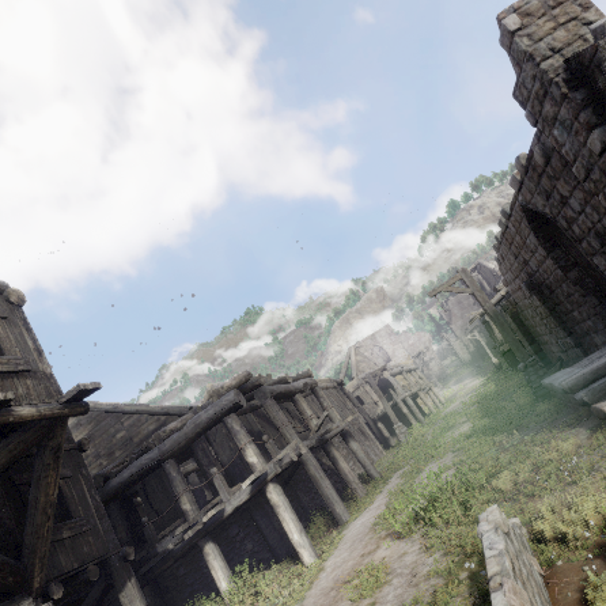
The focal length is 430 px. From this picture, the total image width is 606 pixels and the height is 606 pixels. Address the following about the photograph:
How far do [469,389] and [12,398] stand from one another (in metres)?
40.9

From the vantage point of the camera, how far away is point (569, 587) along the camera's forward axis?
4.23m

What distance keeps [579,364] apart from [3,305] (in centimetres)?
1334

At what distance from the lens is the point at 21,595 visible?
819 cm

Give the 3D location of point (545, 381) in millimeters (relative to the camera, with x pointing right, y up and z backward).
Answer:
(6504, -2098, -11043)

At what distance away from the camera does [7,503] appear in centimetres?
912

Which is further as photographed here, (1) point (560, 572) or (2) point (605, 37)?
(2) point (605, 37)

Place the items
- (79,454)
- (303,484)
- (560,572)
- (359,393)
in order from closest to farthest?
(560,572) → (79,454) → (303,484) → (359,393)

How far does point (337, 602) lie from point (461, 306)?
7405cm

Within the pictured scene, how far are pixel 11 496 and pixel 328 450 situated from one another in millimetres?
9325

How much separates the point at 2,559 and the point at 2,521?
3.41ft

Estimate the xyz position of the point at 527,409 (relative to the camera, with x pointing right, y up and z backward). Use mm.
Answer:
(6637, -3144, -12191)

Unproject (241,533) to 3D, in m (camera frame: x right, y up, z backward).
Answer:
(-1.85, -7.25, -13.86)

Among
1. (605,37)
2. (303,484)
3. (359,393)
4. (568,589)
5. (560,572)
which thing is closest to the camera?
(568,589)

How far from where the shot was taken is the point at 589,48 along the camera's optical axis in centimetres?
610

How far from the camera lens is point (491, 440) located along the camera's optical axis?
11.1m

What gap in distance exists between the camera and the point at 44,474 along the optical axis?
8.47 meters

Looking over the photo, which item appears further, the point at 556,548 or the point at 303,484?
the point at 303,484

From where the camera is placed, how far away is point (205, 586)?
14150 millimetres

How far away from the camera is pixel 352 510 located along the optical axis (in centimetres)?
1280

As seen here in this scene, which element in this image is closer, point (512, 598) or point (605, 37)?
point (512, 598)

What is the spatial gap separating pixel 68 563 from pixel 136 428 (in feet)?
22.5

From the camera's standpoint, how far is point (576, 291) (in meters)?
11.8
